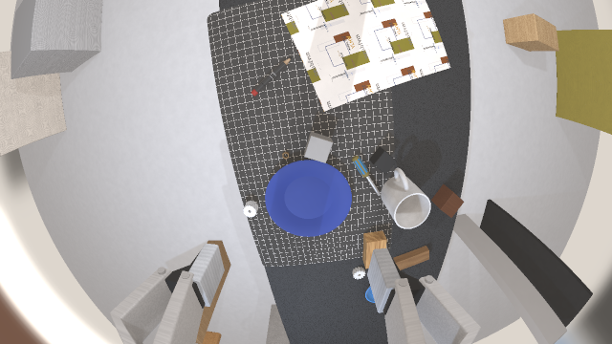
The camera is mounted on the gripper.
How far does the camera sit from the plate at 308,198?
47.7 cm

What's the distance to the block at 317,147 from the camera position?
39.9 cm

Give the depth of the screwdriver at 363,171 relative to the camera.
44.1 cm

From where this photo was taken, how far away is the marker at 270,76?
38.3 cm

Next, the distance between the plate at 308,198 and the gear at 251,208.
12.5 cm

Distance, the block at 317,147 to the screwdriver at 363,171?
11.2 cm

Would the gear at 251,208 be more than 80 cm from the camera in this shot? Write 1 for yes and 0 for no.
0

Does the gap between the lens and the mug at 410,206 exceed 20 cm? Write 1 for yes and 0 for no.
1

